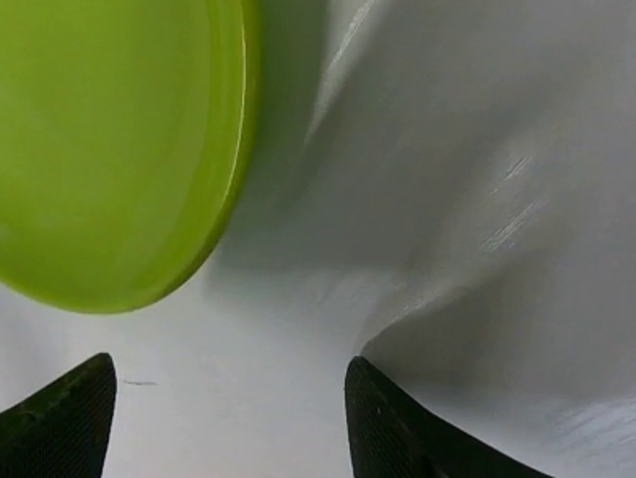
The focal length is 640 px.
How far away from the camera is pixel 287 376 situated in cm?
16.2

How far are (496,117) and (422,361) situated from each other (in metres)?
0.055

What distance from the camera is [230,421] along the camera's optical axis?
0.183 m

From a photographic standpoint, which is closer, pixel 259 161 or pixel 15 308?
pixel 259 161

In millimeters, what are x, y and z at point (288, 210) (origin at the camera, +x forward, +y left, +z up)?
(138, 7, 6)

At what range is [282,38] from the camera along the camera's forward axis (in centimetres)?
12.2

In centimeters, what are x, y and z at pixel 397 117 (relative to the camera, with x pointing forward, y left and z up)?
(11.8, -1.4, 2.1)

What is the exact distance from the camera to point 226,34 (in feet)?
0.360

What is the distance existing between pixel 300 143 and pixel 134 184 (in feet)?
0.141

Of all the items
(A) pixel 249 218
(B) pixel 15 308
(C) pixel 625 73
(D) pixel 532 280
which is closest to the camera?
(C) pixel 625 73

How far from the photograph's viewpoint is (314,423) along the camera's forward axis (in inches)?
6.49

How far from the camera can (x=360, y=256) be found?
0.134 m

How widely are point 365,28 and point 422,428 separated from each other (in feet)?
0.221

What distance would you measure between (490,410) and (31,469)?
9.2 cm

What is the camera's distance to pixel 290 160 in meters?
0.133

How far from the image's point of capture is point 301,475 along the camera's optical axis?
178 mm

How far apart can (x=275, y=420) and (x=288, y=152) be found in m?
0.079

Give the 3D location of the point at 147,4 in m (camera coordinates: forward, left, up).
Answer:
(0.124, 0.033, 0.045)

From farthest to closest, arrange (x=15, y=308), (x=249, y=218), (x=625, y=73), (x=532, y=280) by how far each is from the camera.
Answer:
(x=15, y=308) > (x=249, y=218) > (x=532, y=280) > (x=625, y=73)

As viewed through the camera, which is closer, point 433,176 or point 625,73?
point 625,73

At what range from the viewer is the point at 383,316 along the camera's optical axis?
0.139 meters

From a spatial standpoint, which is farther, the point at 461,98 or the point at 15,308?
the point at 15,308

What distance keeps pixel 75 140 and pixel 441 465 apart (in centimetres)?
11.5
